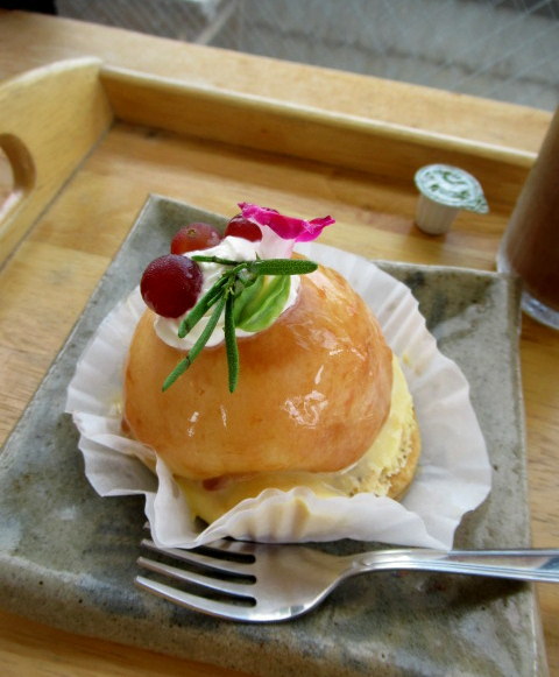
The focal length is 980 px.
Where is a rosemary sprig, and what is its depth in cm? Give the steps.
Position in the image: (227, 304)
Edges: (163, 389), (268, 259)
Span in the image = sqrt((268 - 163)^2 + (389 - 259)^2) = 167 px
Actual span: about 4.1 cm
Depth = focal length * actual span / span in the image = 980 * 4.1 / 167 = 24.1 cm
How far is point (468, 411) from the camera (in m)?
0.292
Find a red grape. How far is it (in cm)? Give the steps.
Position in the image: (171, 284)
Edges: (151, 309), (191, 259)
Span in the image = sqrt((191 - 151)^2 + (309 - 259)^2) = 64 px
Actual span: about 1.6 cm
Depth = focal length * actual span / span in the image = 980 * 1.6 / 64 = 24.5 cm
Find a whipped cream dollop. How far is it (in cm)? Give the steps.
Position in the image: (209, 280)
Edges: (169, 345), (266, 239)
Span in the image = sqrt((266 - 169)^2 + (345 - 239)^2) = 144 px
Actual span: about 3.7 cm
Depth = focal length * actual span / span in the image = 980 * 3.7 / 144 = 25.2 cm
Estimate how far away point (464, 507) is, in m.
0.272
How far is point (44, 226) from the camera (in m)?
0.368
